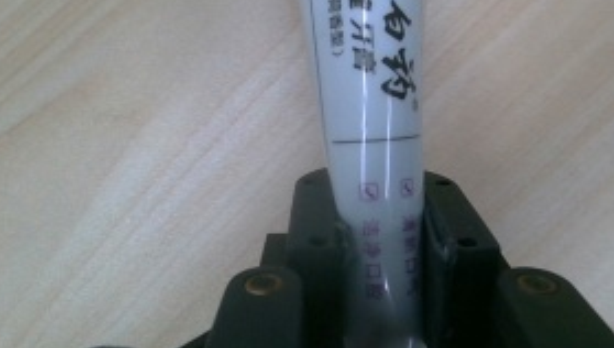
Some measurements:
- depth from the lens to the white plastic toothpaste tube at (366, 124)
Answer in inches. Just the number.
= 3.1
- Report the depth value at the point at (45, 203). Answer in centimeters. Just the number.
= 13.3
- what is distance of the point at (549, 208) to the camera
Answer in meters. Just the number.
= 0.131
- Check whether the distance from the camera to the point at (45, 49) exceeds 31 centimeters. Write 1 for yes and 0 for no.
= 0
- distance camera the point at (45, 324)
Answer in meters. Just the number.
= 0.132
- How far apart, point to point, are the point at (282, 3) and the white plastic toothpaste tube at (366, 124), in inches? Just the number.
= 2.7
